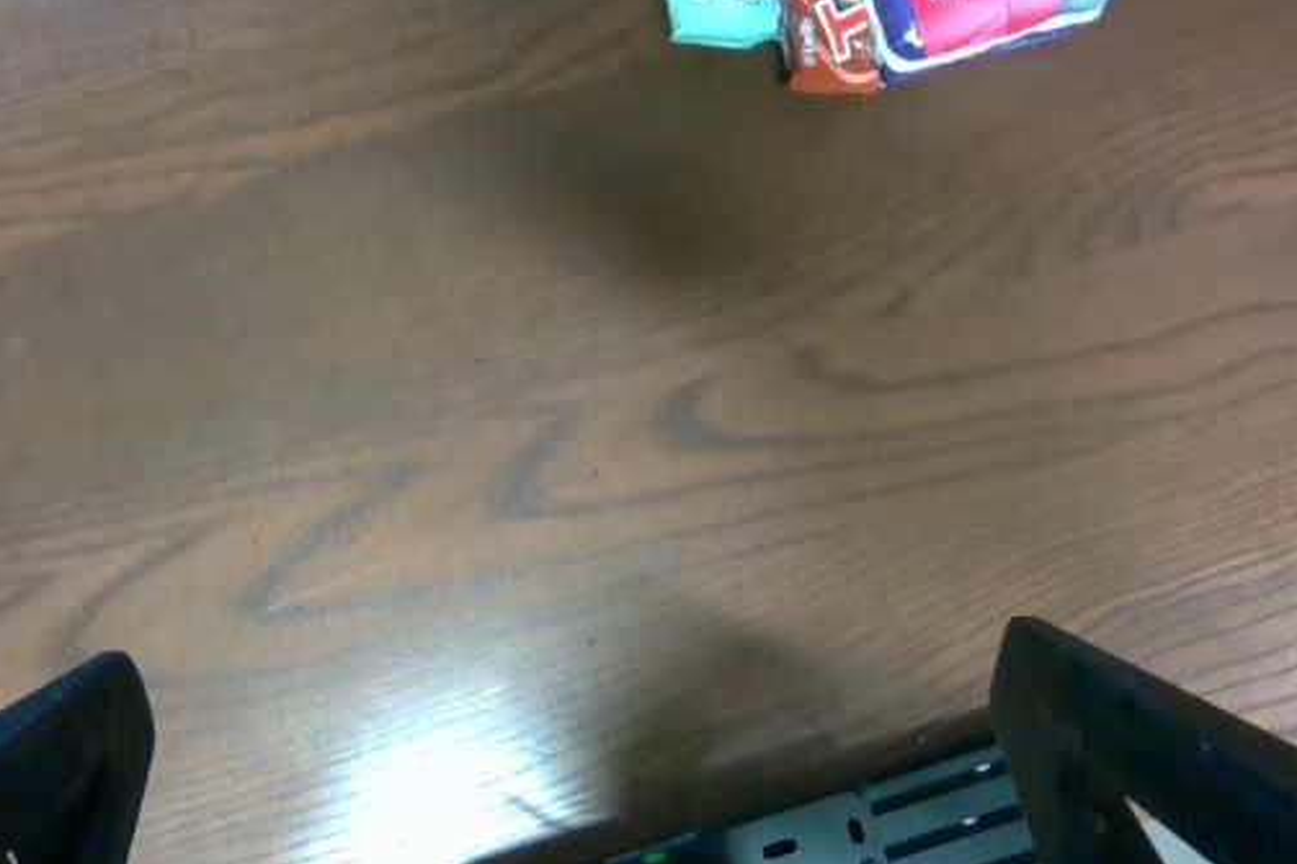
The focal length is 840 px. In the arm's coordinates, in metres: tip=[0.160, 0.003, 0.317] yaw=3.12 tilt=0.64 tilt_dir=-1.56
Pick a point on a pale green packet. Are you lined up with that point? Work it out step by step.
Pale green packet: pixel (725, 19)
Going straight down, the gripper lands at: (567, 613)
Gap right in the picture: about 0.084 m
Gap up in the picture: about 0.312 m
Picture right, in the arm's axes = (cos(yaw), sin(yaw)) = (cos(3.12), sin(3.12)) = (-1.000, 0.022)
Picture up, in the arm's axes = (-sin(yaw), cos(yaw)) = (-0.022, -1.000)
Move = gap right * picture right + gap up * picture up = 0.084 * (-1.000, 0.022) + 0.312 * (-0.022, -1.000) = (-0.091, -0.310) m
Goal = tip + move = (0.160, 0.003) + (-0.091, -0.310) = (0.069, -0.307) m
Length of the move = sqrt((-0.091)^2 + (-0.310)^2) = 0.323 m
Lined up (within 0.02 m)? 0.323 >= 0.02, so no
